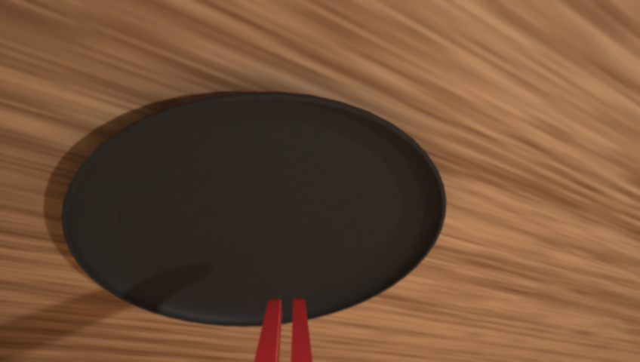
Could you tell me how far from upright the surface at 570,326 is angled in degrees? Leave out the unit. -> 90
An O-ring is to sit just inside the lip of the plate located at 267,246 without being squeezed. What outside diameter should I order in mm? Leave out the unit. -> 129
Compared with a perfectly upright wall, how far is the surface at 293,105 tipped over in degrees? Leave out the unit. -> 69
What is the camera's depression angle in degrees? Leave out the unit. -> 43
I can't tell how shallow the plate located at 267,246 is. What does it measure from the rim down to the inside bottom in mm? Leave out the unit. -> 8
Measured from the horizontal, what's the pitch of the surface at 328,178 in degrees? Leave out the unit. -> 0
